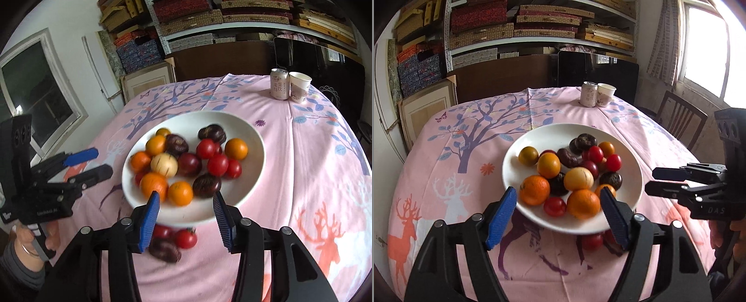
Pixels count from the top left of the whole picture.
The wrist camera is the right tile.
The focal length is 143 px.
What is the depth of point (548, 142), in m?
0.320
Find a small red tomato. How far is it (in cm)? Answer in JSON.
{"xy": [554, 206], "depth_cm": 18.5}
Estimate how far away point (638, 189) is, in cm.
21.1
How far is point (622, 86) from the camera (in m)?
1.307
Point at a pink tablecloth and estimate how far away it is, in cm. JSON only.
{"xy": [466, 144], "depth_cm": 31.9}
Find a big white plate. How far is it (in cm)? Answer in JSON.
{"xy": [634, 188], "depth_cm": 22.2}
